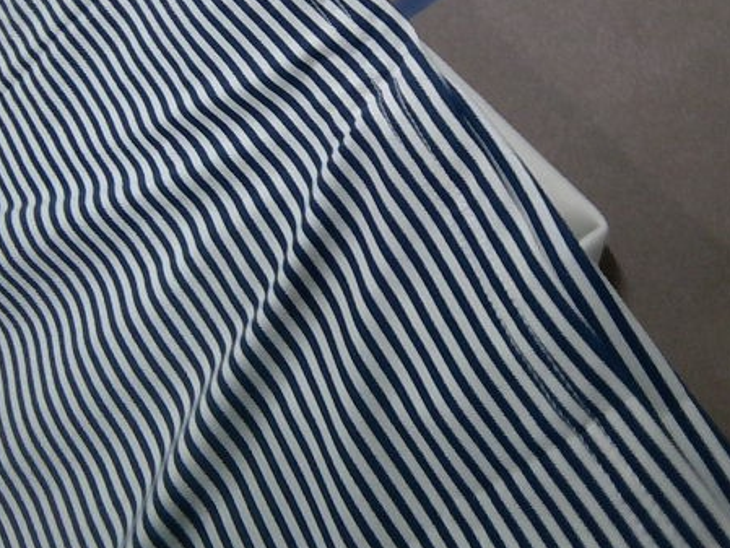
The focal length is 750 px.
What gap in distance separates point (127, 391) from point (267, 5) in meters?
0.15

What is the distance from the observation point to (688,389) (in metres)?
0.20

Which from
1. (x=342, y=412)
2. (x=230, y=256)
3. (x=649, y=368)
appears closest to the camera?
(x=649, y=368)

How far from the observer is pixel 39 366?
287mm

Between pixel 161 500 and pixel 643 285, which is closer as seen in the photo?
pixel 643 285

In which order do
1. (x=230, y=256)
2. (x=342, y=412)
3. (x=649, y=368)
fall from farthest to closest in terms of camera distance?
(x=230, y=256), (x=342, y=412), (x=649, y=368)

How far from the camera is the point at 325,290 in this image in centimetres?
24.4

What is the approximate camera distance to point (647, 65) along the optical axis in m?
0.22

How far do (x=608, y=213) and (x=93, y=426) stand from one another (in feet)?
0.62

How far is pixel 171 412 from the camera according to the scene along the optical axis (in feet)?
0.86

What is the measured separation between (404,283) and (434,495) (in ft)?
0.20

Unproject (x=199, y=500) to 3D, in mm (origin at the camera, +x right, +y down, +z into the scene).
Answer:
(-53, 72, 246)

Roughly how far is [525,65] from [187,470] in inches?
6.63

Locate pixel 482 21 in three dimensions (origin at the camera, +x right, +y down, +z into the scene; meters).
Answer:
(0.039, -0.085, 0.248)

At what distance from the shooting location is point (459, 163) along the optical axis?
224 millimetres

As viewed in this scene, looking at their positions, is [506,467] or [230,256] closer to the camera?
[506,467]

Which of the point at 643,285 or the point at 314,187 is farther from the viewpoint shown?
the point at 314,187

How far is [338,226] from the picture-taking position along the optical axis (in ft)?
0.80

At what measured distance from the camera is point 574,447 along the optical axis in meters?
0.20

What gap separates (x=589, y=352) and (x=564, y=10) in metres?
0.11

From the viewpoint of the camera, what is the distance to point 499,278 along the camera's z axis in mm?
214

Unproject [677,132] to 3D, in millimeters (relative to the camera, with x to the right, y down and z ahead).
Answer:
(91, -41, 216)
